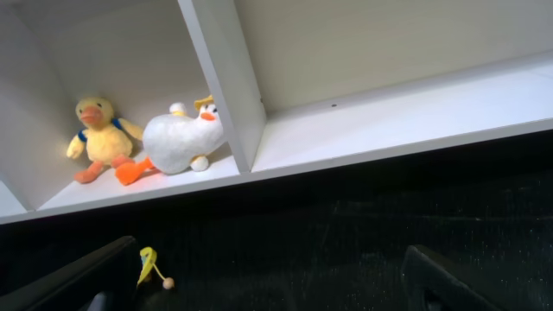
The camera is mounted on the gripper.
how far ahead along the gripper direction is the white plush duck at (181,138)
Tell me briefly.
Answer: 9.3 in along the approach axis.
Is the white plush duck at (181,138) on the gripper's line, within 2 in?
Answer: No.
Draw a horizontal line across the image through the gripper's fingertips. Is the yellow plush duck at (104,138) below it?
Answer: No.
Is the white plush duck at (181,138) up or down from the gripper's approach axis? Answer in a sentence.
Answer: Shift down.
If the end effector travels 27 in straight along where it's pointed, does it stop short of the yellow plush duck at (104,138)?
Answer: No.
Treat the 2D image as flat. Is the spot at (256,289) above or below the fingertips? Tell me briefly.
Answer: In the 2D image, the spot at (256,289) is below the fingertips.
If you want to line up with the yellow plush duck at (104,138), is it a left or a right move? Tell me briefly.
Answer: Should be left.
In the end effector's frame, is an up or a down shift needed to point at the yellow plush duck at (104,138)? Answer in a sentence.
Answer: It's down in the gripper's frame.
